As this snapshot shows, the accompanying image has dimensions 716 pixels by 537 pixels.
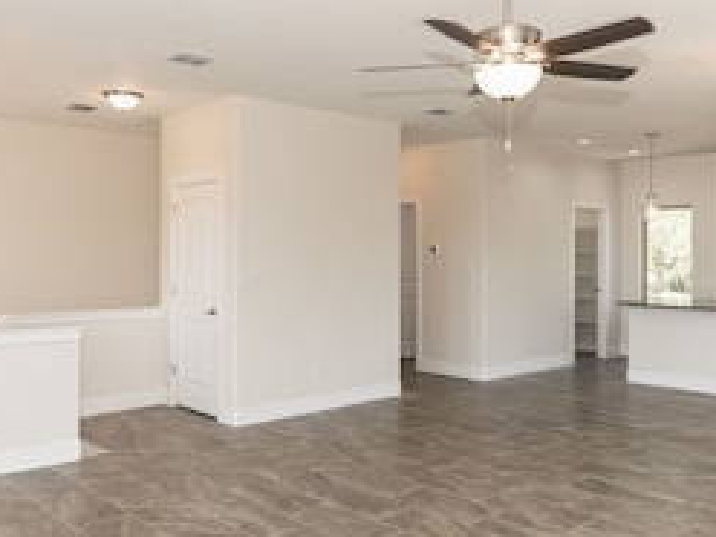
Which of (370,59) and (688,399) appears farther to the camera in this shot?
(688,399)

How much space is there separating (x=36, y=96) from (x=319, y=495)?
13.8ft

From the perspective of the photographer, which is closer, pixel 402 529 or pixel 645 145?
pixel 402 529

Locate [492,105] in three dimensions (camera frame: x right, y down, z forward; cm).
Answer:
(120, -145, 702)

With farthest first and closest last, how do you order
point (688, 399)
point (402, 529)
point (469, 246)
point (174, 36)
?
point (469, 246) > point (688, 399) > point (174, 36) > point (402, 529)

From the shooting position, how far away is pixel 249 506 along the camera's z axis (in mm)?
4525

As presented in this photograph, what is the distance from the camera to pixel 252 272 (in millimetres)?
6680

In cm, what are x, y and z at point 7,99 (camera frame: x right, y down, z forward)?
(-295, -144, 693)

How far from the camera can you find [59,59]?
18.0 ft

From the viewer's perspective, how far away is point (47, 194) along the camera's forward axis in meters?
8.24

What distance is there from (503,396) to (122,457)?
3723 millimetres

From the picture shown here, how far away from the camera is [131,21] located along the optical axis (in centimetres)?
459

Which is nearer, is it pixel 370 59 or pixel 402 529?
pixel 402 529

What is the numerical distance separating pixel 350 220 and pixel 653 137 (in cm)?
363

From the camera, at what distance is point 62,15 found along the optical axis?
450cm

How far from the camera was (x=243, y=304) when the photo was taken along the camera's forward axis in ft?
21.7

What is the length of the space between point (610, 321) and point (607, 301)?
0.90 ft

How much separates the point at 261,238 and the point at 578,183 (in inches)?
198

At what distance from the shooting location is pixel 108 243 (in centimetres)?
874

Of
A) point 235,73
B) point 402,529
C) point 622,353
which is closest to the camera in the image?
point 402,529

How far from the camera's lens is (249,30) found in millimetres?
4719

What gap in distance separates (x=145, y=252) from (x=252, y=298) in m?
2.86

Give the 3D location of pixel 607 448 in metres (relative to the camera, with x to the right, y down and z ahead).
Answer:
(1.81, 1.30, 5.69)
